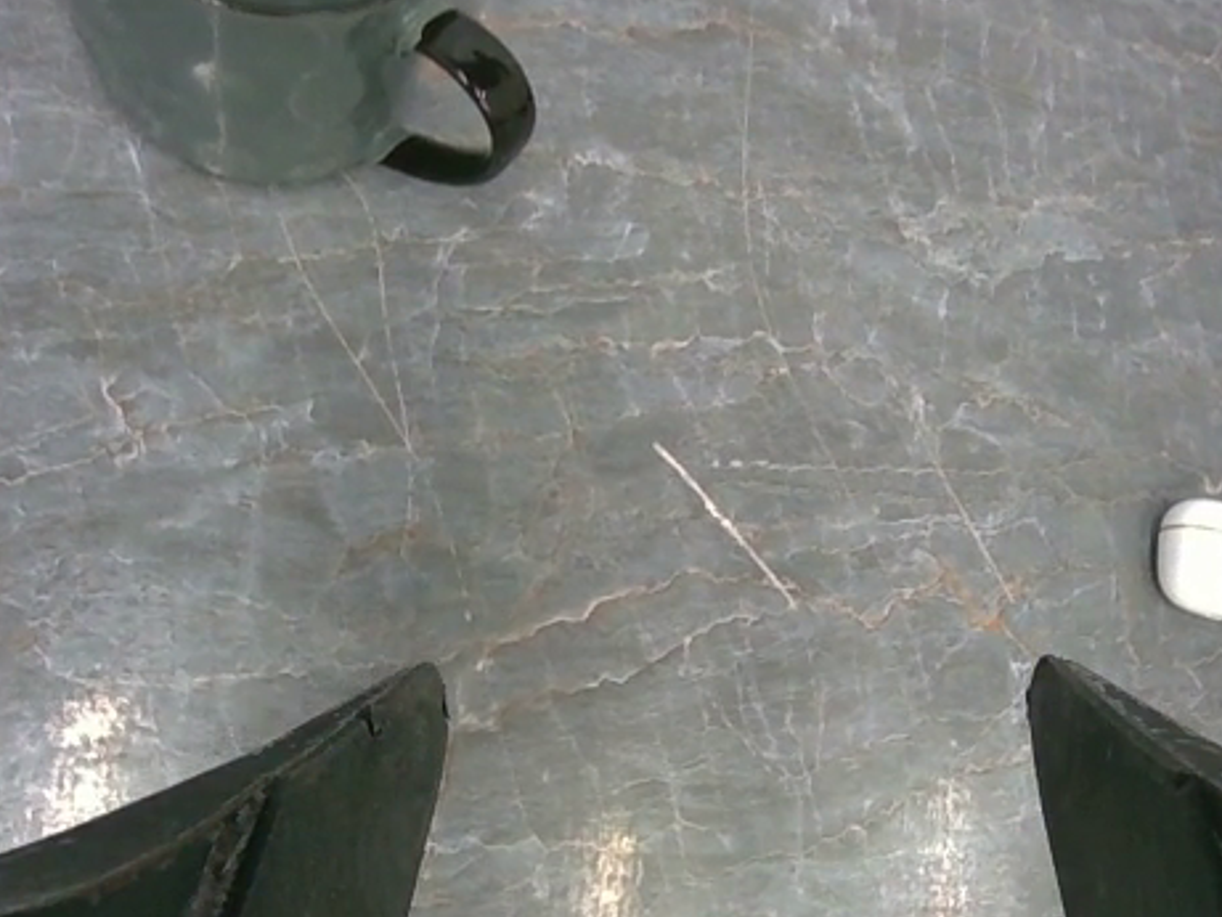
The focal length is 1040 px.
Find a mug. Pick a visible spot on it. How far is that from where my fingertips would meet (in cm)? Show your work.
Where the fingertips would meet: at (737, 691), depth: about 14.9 cm
Mug: at (261, 46), depth: about 22.3 cm
Ahead = object depth - fingertip depth = 22.3 - 14.9 = 7.4 cm
Right of the fingertips: about -10.4 cm
Down from the fingertips: about -13.0 cm
Distance = sqrt(ahead^2 + right^2 + down^2) = sqrt(7.4^2 + (-10.4)^2 + (-13.0)^2) = 18.2 cm
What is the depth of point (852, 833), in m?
0.337
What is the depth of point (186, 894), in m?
0.081
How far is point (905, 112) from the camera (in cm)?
38.8
